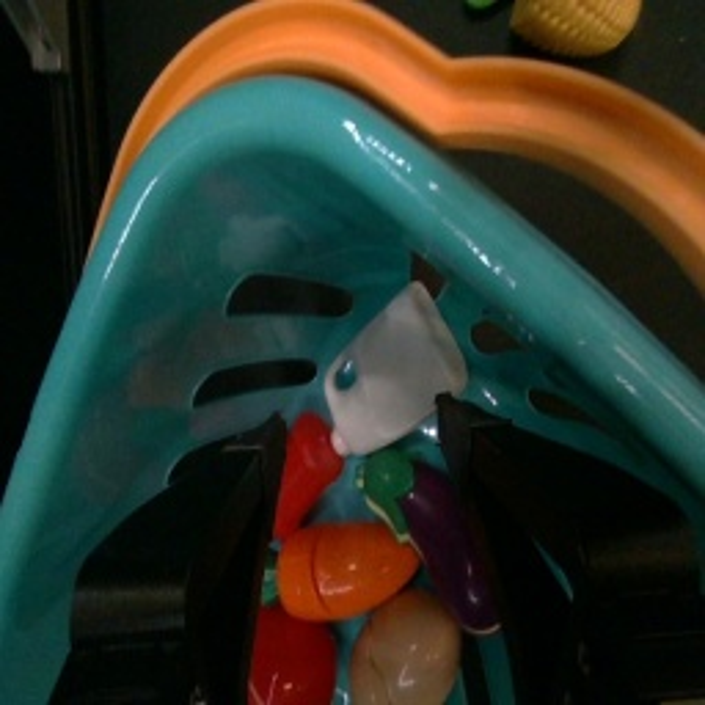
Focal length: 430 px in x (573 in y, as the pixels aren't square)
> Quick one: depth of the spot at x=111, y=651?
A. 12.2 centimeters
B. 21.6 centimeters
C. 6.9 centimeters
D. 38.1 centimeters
C
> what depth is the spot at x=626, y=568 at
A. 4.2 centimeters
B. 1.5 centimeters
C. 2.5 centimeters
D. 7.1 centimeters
D
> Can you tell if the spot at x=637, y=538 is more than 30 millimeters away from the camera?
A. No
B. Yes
B
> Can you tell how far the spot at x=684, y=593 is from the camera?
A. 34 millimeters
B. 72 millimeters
B
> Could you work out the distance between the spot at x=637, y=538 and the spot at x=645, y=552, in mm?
2 millimeters
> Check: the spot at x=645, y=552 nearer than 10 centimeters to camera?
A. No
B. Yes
B
